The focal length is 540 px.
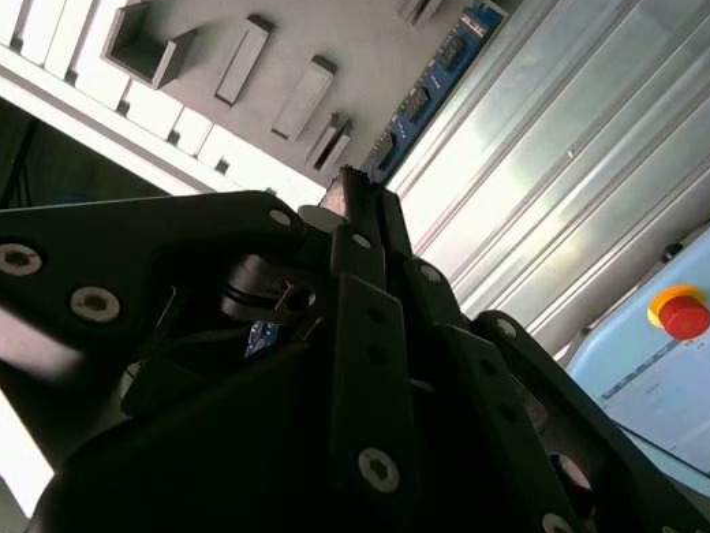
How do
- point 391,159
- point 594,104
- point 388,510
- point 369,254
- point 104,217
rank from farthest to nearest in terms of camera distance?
1. point 594,104
2. point 391,159
3. point 369,254
4. point 104,217
5. point 388,510

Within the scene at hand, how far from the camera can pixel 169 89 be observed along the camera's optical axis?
351 millimetres

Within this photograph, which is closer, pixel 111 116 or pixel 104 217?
pixel 104 217

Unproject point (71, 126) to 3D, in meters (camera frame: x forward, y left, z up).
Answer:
(0.371, 0.203, 0.100)

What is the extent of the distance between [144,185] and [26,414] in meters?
1.289

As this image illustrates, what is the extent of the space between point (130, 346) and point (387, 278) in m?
0.072

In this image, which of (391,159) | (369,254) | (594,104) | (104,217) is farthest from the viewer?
(594,104)

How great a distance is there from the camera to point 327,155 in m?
0.354

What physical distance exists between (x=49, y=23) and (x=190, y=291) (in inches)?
13.03

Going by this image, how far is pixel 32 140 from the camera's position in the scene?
47.44 inches

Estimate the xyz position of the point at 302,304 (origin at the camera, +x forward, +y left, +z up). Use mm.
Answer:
(117, 11, -8)

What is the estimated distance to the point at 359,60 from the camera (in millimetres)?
338

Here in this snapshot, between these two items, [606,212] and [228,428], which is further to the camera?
[606,212]

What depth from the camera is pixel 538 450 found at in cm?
8.5

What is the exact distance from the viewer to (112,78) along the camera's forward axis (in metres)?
0.355

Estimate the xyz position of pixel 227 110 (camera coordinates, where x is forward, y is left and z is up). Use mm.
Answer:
(347, 84, 102)

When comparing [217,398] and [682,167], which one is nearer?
[217,398]

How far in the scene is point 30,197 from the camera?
4.222 feet

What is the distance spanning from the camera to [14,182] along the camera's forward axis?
3.783 ft

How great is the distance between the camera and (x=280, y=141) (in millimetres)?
355

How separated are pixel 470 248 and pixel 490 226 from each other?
0.023m

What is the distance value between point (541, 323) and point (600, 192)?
0.387ft

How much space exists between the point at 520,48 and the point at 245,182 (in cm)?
20.6
